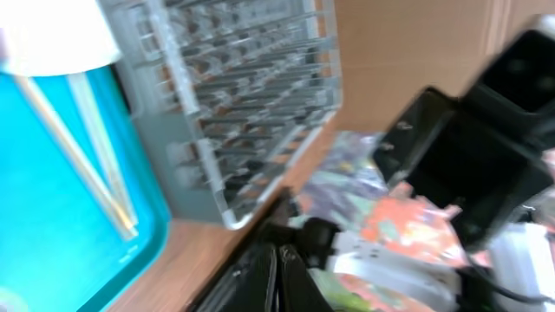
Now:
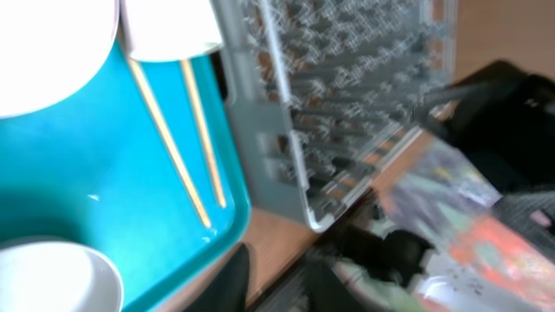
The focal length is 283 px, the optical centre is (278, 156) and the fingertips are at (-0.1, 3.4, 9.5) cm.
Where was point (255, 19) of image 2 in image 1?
[153, 37]
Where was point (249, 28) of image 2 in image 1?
[148, 45]
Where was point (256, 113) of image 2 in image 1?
[164, 125]
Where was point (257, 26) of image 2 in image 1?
[157, 43]
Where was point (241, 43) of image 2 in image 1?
[142, 60]
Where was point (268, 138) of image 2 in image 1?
[179, 148]
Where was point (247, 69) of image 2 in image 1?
[150, 83]
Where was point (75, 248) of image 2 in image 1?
out of view
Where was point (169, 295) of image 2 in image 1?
out of view
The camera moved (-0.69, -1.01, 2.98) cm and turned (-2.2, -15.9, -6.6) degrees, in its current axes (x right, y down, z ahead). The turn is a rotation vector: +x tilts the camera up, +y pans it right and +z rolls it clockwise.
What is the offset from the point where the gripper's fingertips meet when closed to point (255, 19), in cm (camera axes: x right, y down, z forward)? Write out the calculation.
Same point in image 1: (153, 37)
Lens distortion: small
Corrected for the turn = (153, 37) rotated by (2.2, 15.9, 6.6) degrees = (251, 24)
Disparity in y = 24 − 19 = 5 px, too small to triangulate
Depth ≈ 24.8 cm
Right of the camera = (x − centre x) × depth ÷ focal length = (255 − 278) × 24.8 ÷ 283 = -2.0 cm
Down from the camera = (y − centre y) × depth ÷ focal length = (19 − 156) × 24.8 ÷ 283 = -12.0 cm
Offset = (right, down, depth) − fingertips = (-2.0, -12.0, 24.8) − (-0.1, 3.4, 9.5) = (-1.9, -15.4, 15.3) cm
Between the fingers? no
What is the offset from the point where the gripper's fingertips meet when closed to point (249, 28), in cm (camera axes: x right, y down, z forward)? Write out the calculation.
Same point in image 1: (148, 45)
Lens distortion: small
Corrected for the turn = (148, 45) rotated by (2.2, 15.9, 6.6) degrees = (246, 32)
Disparity in y = 32 − 28 = 4 px, too small to triangulate
Depth ≈ 25.4 cm
Right of the camera = (x − centre x) × depth ÷ focal length = (249 − 278) × 25.4 ÷ 283 = -2.6 cm
Down from the camera = (y − centre y) × depth ÷ focal length = (28 − 156) × 25.4 ÷ 283 = -11.5 cm
Offset = (right, down, depth) − fingertips = (-2.6, -11.5, 25.4) − (-0.1, 3.4, 9.5) = (-2.5, -14.9, 15.9) cm
Between the fingers? no
